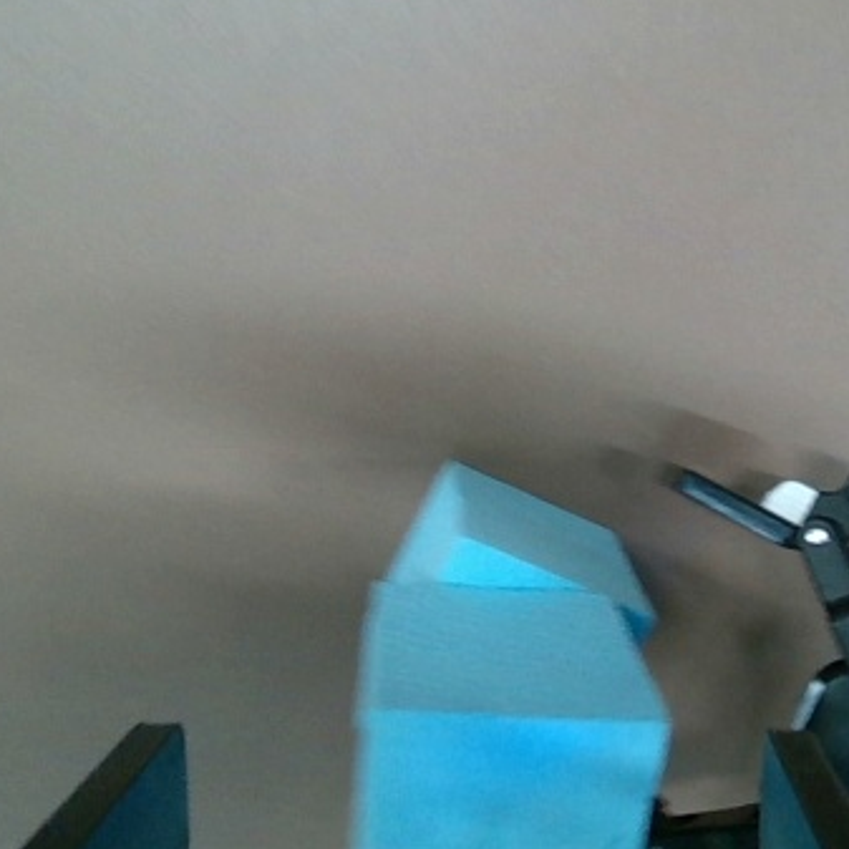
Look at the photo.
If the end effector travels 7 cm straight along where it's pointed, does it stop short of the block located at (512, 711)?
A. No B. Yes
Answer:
A.
